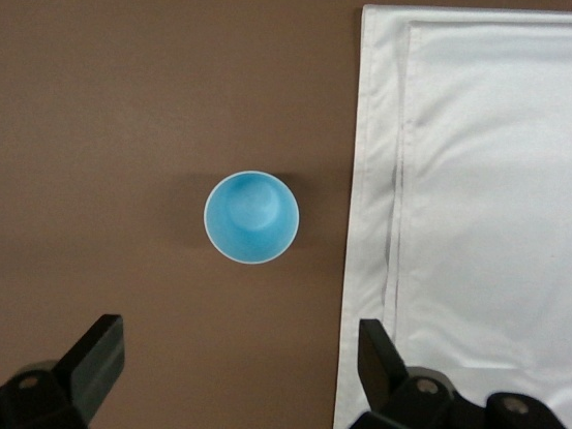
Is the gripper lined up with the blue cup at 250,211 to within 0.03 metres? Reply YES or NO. YES
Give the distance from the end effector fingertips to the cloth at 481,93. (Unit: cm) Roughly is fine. 36
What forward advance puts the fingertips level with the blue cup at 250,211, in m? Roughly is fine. 0.24
